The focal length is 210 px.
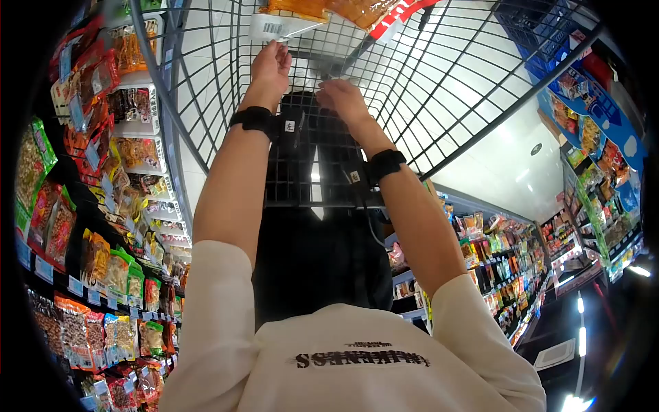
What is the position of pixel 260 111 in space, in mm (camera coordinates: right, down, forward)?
(-103, -130, 256)

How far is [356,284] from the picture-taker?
0.49 metres

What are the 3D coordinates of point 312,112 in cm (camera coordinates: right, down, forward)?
(-5.9, -23.9, 50.2)

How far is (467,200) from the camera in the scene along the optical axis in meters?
1.93

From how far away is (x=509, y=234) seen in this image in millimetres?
2591

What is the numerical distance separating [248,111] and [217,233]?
0.17 m

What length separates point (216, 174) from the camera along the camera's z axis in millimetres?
215

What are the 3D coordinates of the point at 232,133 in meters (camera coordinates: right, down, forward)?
(-0.135, -0.095, 0.241)

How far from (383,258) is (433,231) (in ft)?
0.91

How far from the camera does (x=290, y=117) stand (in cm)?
46.9

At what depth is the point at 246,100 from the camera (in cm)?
26.3

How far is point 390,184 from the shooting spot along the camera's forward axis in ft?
1.00

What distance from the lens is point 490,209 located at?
213.7 centimetres

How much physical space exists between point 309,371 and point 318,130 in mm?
488

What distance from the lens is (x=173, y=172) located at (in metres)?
0.89
